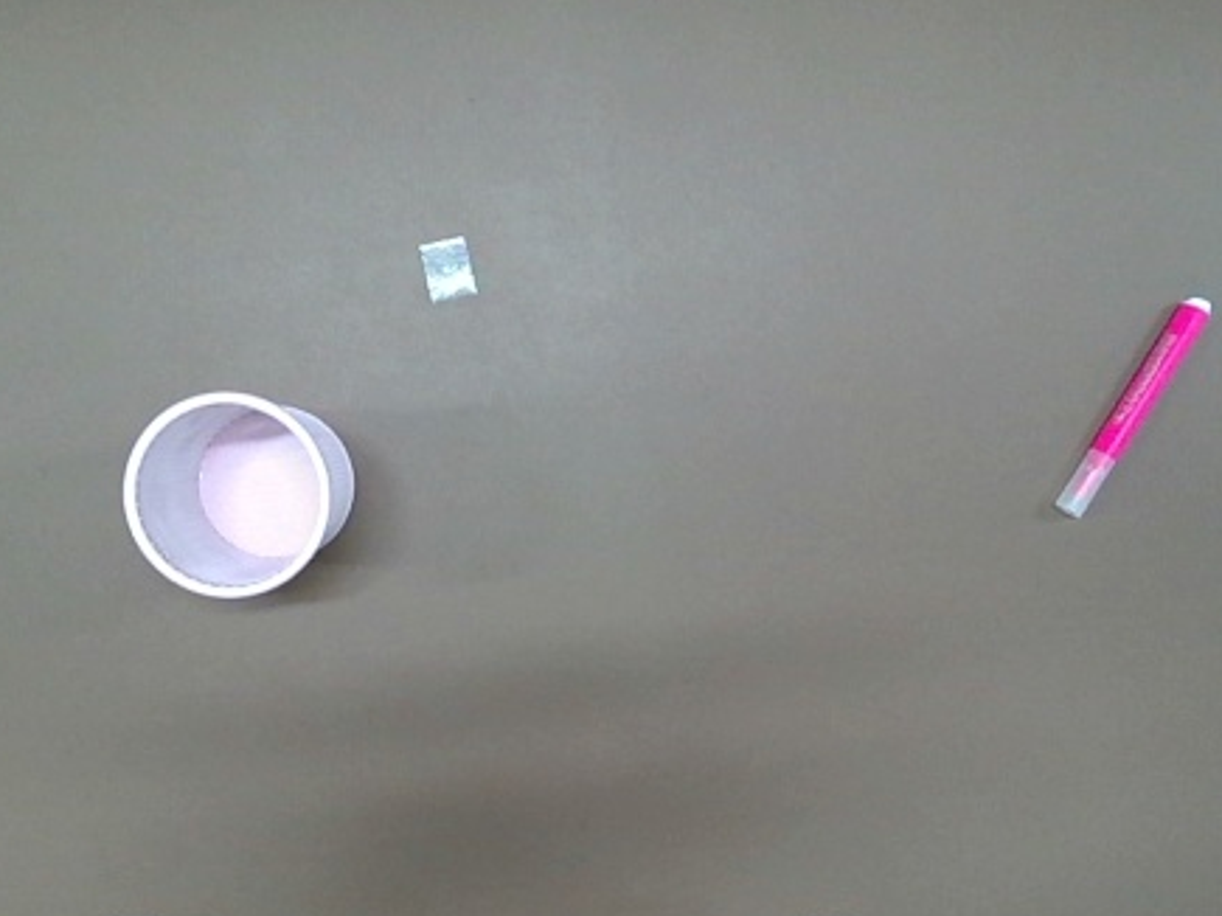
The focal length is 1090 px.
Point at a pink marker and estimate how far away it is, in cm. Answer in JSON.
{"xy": [1186, 321], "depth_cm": 56.1}
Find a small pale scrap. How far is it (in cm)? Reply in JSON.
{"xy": [445, 259], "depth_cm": 54.9}
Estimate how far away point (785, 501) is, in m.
0.571
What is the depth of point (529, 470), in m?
0.565
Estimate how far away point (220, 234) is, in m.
0.543
